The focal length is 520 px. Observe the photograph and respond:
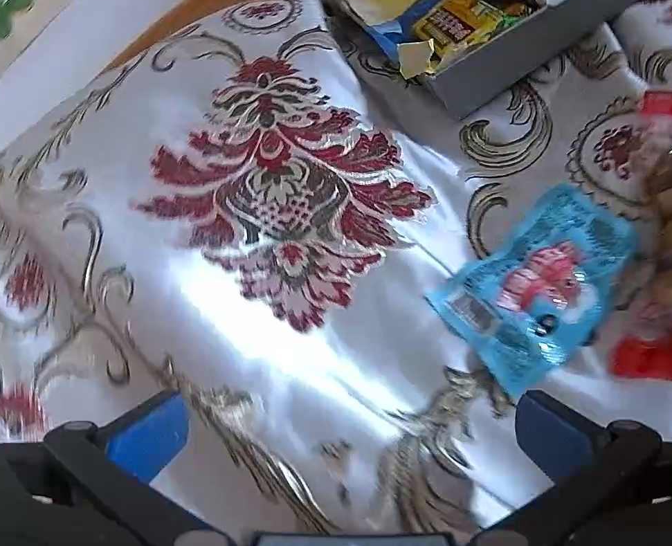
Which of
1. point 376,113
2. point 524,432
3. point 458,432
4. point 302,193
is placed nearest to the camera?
point 524,432

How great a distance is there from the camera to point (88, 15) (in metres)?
0.480

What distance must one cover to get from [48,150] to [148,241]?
15.2 centimetres

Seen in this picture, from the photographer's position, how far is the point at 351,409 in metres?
0.186

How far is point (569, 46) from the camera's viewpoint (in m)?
0.273

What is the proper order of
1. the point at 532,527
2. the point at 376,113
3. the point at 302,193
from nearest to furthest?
the point at 532,527 → the point at 302,193 → the point at 376,113

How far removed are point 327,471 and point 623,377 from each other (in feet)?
0.412

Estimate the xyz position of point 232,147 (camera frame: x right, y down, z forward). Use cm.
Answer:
(-6.4, -7.8, 30.6)

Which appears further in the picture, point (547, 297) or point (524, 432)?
point (547, 297)

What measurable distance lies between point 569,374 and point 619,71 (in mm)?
175

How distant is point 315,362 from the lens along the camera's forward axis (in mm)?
212

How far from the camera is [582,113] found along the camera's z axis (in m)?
0.260

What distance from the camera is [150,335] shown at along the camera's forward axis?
0.215 metres

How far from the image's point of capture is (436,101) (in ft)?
1.033

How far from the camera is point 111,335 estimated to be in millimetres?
246

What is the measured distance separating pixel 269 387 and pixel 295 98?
192 mm

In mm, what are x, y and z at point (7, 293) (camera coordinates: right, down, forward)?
(-215, 13, 285)

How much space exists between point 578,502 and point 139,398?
22.0 centimetres

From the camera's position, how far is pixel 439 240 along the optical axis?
10.39 inches

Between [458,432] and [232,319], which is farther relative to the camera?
[232,319]

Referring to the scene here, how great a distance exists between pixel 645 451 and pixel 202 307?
0.188 m

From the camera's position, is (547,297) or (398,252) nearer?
(547,297)

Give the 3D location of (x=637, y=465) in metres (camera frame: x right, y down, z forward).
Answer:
(0.052, 0.034, 0.073)
